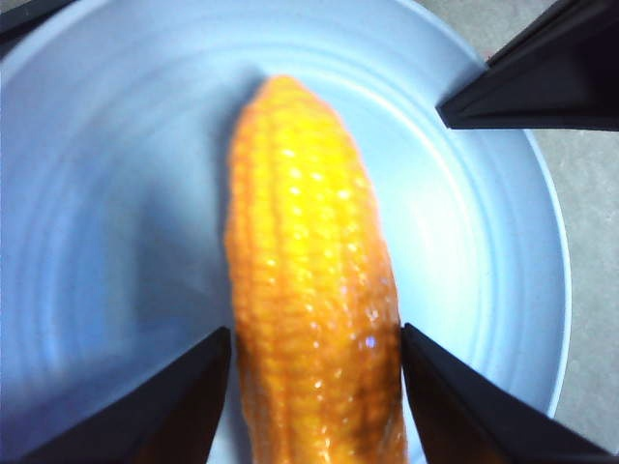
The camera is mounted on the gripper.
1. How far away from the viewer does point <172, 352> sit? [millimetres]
140 mm
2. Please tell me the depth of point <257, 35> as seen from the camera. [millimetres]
143 mm
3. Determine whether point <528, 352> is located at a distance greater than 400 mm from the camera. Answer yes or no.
No
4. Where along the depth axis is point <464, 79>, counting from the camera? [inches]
6.4 in
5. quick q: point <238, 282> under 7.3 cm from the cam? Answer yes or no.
No
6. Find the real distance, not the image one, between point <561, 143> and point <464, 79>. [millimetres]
217 mm
